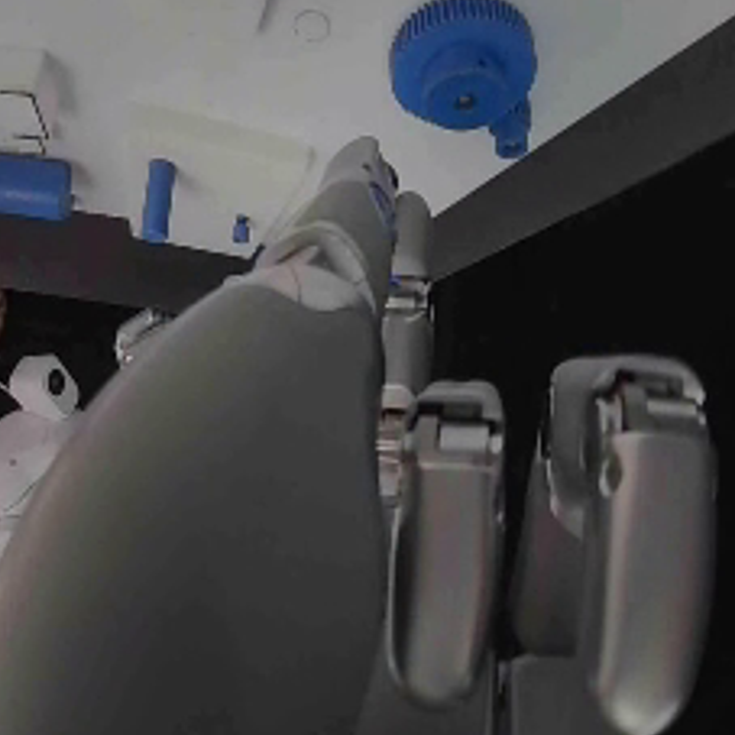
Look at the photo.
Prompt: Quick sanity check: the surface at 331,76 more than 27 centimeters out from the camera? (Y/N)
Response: N.

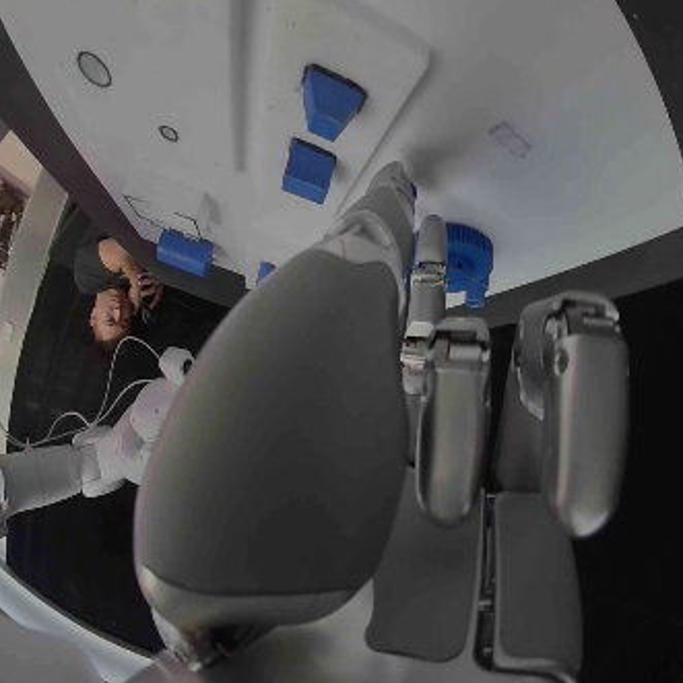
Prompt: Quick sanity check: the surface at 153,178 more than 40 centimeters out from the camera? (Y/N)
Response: N.

